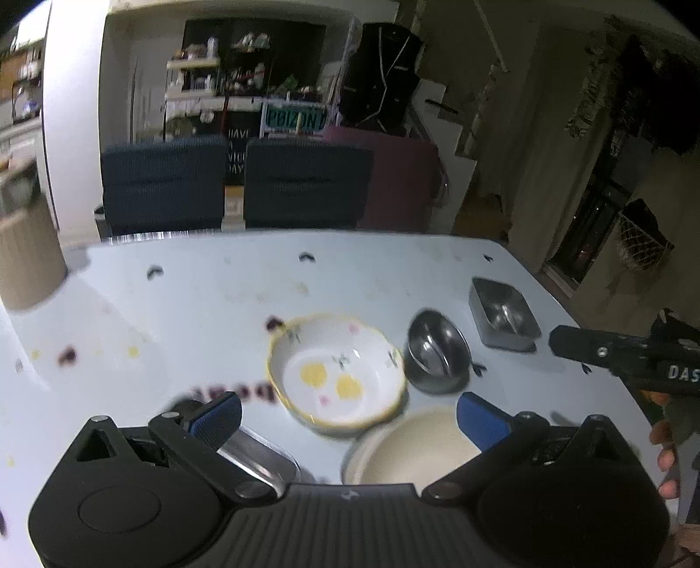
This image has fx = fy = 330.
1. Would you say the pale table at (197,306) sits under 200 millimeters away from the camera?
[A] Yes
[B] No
[B] No
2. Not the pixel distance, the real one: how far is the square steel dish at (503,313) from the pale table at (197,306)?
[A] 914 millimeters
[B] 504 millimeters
[B] 504 millimeters
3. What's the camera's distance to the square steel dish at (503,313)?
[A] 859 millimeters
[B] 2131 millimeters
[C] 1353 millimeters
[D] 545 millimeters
[D] 545 millimeters
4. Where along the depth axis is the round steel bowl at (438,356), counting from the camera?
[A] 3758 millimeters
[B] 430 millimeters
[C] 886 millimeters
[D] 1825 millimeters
[B] 430 millimeters
